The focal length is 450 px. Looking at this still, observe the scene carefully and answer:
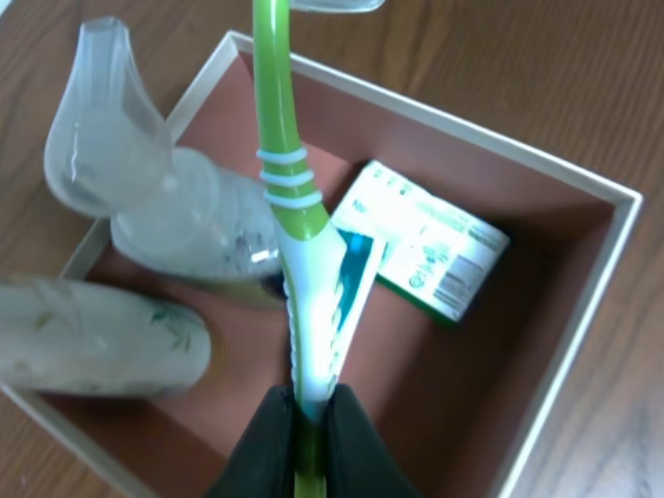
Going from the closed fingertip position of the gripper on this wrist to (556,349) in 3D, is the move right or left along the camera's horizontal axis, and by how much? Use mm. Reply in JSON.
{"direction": "right", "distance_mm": 84}

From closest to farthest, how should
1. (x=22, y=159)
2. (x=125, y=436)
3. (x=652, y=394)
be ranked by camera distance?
(x=125, y=436) → (x=652, y=394) → (x=22, y=159)

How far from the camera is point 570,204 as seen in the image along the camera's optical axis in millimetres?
189

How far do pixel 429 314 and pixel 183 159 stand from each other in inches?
6.10

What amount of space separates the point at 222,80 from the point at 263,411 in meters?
0.181

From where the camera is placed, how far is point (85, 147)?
114 millimetres

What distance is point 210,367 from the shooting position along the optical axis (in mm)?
256

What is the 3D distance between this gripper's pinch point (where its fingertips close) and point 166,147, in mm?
81

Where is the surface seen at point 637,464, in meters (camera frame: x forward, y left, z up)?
(0.226, -0.147, -0.104)

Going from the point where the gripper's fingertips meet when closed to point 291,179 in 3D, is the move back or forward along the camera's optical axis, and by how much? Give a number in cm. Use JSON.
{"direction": "back", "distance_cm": 2.0}

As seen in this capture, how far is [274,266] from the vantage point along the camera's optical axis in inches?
6.86

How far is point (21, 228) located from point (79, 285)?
0.218 meters

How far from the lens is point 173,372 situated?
19.2cm

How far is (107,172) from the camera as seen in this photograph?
0.380 ft

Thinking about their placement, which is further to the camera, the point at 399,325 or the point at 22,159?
the point at 22,159

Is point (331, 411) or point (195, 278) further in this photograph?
point (195, 278)

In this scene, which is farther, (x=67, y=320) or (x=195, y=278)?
(x=195, y=278)

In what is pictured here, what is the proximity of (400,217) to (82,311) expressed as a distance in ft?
0.516

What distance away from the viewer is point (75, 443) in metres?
0.167

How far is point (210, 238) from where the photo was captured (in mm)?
156

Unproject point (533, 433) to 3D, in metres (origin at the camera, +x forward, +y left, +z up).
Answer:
(0.148, -0.065, -0.060)

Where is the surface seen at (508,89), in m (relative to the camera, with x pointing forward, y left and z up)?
(0.288, -0.110, 0.100)

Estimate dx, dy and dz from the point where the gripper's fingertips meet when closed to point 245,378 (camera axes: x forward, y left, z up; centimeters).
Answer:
(15.8, 4.2, -4.0)

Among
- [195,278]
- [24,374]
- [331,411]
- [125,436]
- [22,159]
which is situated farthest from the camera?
[22,159]

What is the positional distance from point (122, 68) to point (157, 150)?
2.4cm

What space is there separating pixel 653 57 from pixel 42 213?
40.8cm

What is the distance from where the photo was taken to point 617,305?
0.247 metres
